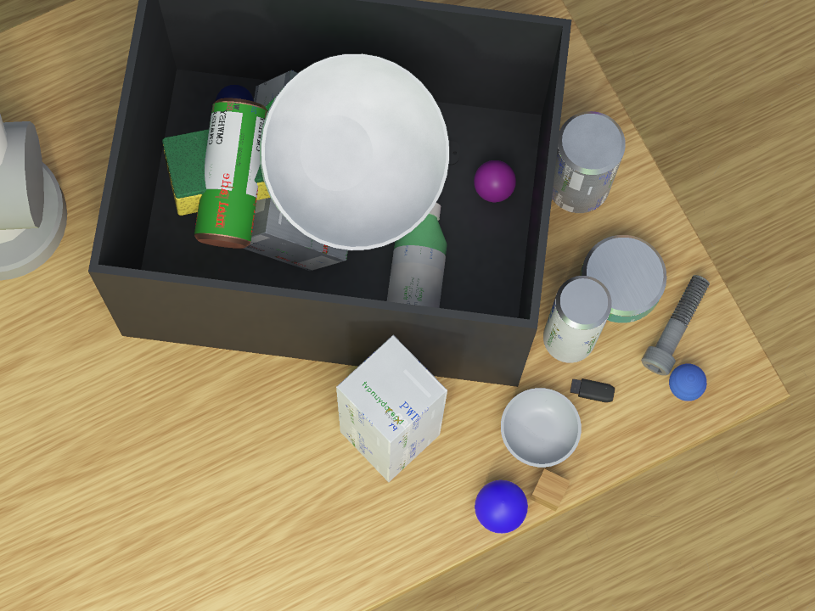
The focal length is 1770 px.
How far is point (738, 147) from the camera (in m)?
2.73
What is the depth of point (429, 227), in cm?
176.0
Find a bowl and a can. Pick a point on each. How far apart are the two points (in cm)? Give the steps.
Bowl: pixel (541, 427), depth ≈ 175.2 cm
Can: pixel (587, 161), depth ≈ 170.5 cm
Offset in the image plane ≈ 26.3 cm
Depth offset = 175.2 - 170.5 = 4.7 cm
Distance = √(offset in the image plane² + depth offset²) = √(26.3² + 4.7²) = 26.7 cm
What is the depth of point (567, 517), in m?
2.56
